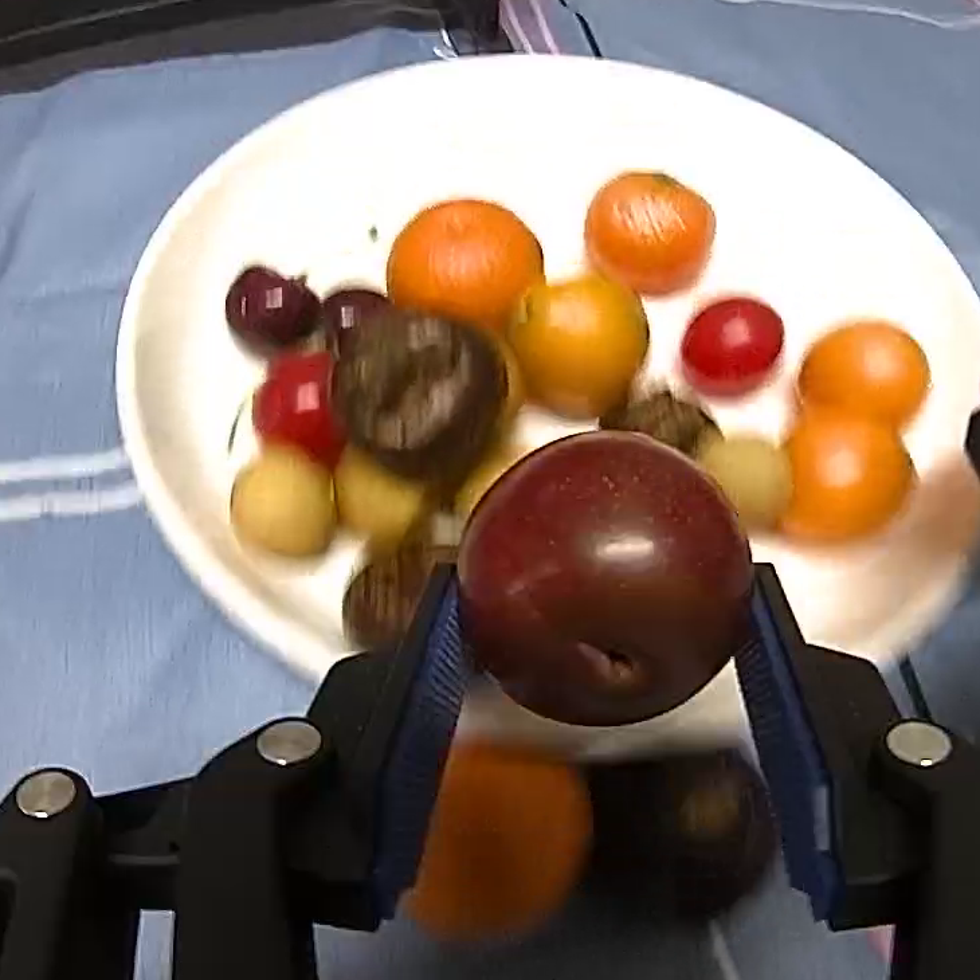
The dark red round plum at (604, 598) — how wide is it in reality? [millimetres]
About 38 mm
